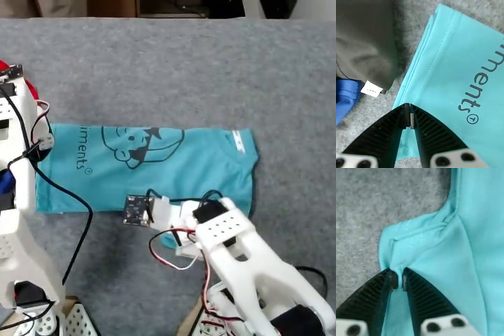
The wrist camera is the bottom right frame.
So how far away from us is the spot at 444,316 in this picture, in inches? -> About 3.3 inches.
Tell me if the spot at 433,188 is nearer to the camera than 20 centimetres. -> yes
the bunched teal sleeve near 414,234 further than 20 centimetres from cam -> no
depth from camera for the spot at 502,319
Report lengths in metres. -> Looks like 0.136 metres.
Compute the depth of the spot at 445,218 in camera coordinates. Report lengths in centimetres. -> It's roughly 10.5 centimetres from the lens.
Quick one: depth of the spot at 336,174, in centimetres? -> 8.9 centimetres or so.
